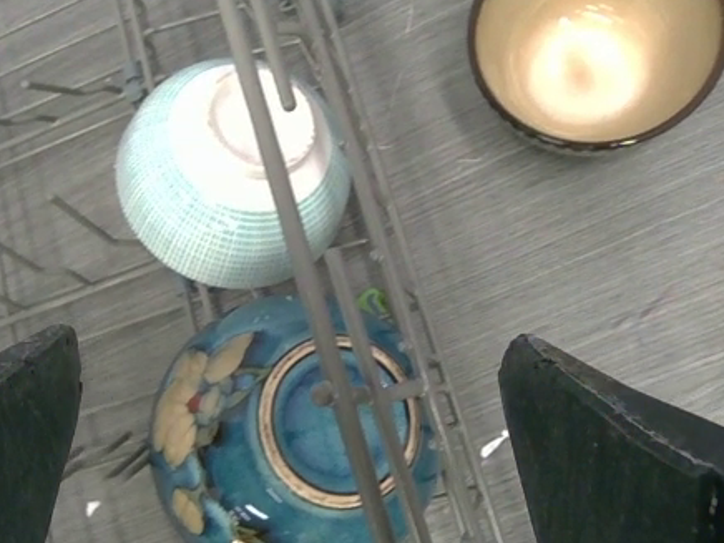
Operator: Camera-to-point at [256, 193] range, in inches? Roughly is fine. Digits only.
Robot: 12
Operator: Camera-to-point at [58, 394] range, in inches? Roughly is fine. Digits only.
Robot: 5
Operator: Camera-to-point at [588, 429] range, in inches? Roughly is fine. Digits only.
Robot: 4
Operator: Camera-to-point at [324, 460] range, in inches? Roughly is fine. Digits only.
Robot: 10
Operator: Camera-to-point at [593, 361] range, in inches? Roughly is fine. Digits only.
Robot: 14
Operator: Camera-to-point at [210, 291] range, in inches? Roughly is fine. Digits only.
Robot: 16
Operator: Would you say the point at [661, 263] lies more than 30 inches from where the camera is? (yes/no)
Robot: no
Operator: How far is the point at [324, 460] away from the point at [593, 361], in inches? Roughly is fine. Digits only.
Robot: 7
